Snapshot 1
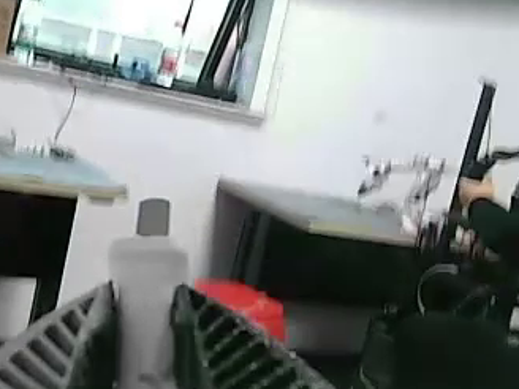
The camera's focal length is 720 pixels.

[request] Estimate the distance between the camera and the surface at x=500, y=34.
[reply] about 8 ft
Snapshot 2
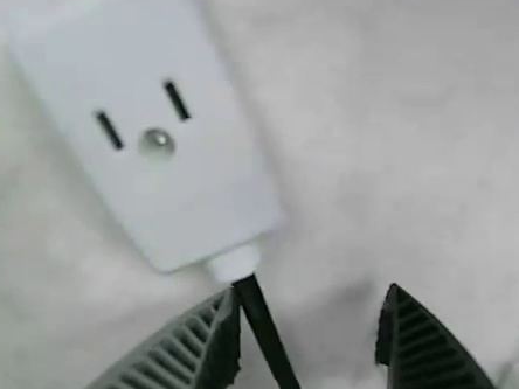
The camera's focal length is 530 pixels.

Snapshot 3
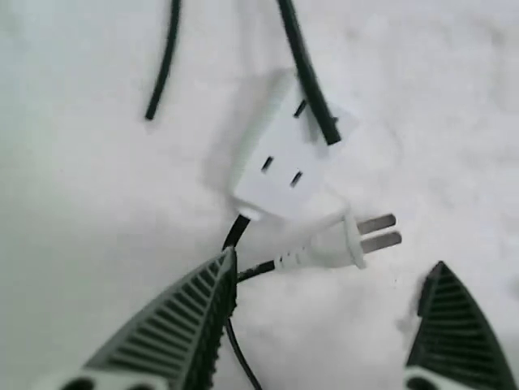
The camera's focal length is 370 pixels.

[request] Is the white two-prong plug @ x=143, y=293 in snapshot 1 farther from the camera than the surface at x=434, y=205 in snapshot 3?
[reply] no
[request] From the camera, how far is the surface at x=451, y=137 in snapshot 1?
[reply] about 8 ft
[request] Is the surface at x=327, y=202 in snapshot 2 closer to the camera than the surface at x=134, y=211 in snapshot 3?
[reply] yes
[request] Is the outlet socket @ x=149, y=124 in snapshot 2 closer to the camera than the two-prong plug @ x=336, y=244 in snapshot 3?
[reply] yes
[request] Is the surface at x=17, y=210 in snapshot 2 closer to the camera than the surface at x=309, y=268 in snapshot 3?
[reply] yes
